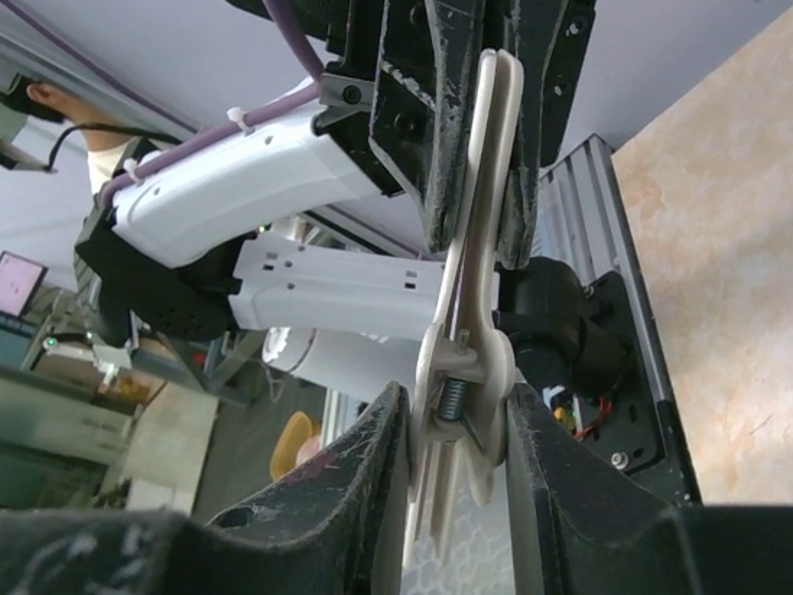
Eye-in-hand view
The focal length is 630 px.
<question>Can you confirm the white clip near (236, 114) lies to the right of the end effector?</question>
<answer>No.</answer>
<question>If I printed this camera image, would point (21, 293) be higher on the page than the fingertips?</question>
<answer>Yes.</answer>
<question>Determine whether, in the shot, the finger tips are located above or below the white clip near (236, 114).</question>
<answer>Below.</answer>
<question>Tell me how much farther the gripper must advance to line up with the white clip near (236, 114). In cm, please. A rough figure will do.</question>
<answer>23</answer>
